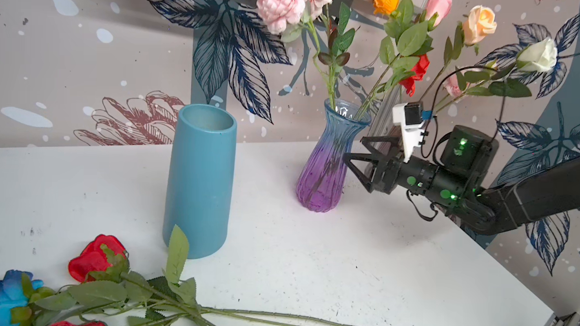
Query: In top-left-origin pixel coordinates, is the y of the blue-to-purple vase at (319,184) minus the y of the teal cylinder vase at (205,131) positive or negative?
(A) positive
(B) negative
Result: (A)
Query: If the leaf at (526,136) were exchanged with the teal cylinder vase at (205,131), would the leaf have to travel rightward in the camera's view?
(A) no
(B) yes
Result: (A)
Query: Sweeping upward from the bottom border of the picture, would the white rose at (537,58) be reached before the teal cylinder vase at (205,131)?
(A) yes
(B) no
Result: (B)
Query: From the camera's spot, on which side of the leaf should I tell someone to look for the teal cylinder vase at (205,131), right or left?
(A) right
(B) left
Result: (B)
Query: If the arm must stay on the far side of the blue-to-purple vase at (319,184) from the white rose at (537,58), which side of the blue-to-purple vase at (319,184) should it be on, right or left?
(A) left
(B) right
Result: (A)
